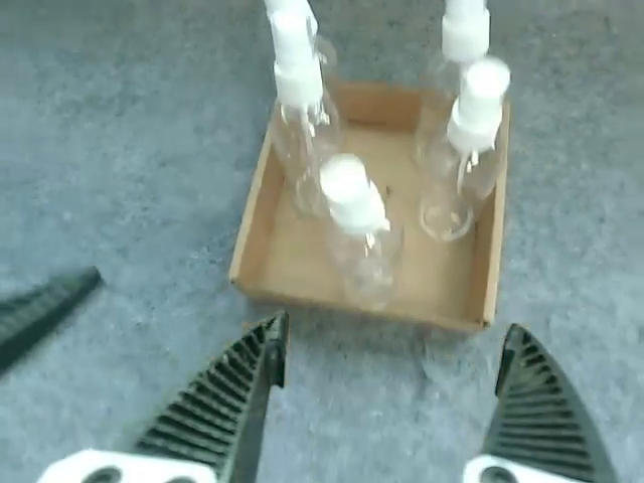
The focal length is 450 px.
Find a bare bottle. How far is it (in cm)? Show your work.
Location: (307, 123)
Opposite edges: (277, 113), (338, 112)
Apparent size = sqrt((338 - 277)**2 + (113 - 112)**2) = 61 px
Physical size ~ 3.4 cm
Depth = focal length * physical size / apparent size = 450 * 3.4 / 61 = 25.1 cm
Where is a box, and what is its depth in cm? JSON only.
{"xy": [448, 281], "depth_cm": 29.4}
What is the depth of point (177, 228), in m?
0.327
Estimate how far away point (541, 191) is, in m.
0.310
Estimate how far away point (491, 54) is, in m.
0.354
